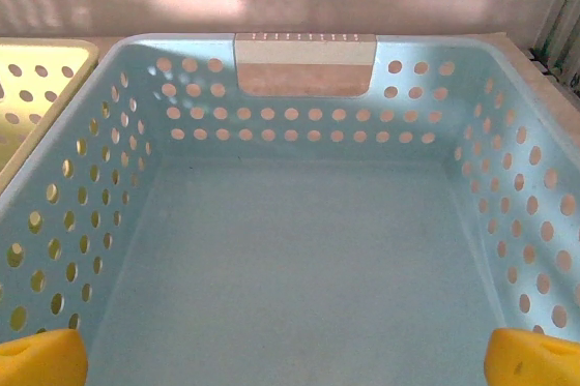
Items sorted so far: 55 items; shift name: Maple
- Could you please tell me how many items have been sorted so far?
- So far, 55 items have been sorted.
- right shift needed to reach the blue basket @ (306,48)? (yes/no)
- Yes.
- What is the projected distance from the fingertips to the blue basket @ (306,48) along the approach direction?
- 17.8 centimetres.
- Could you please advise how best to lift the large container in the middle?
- Hold it by the rim on two opposite sides and keep it level as you lift.
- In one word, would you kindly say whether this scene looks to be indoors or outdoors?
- Indoors
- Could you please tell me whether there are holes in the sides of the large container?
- Yes, there are.
